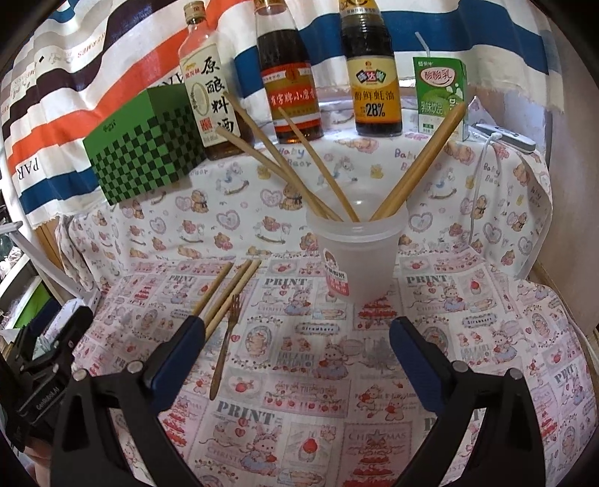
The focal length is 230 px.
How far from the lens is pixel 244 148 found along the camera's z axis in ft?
0.610

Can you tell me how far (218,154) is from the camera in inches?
10.99

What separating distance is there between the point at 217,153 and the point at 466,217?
0.355 m

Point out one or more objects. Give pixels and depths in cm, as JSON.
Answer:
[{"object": "thin wooden fork", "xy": [225, 348], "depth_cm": 21.6}, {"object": "green drink carton", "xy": [440, 94], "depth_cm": 18.5}, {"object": "loose chopsticks", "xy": [228, 289], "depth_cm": 28.3}, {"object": "frosted plastic cup", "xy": [359, 259], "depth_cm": 19.3}]

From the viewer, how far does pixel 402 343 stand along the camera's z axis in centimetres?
8.9

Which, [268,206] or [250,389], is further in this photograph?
[268,206]

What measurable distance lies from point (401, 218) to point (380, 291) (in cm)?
8.7

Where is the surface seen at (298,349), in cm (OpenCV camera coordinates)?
(0.1, 9.2, 20.5)

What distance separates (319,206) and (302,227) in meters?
0.098

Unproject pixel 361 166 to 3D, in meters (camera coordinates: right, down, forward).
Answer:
(0.072, -0.098, 0.240)

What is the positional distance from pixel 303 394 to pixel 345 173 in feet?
0.761

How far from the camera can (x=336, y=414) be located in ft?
0.482

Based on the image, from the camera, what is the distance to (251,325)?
0.781ft

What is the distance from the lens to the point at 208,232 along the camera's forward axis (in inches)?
12.91

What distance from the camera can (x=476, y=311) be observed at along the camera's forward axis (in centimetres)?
18.6

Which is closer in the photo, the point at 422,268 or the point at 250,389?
the point at 250,389

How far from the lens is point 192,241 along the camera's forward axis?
0.342 metres
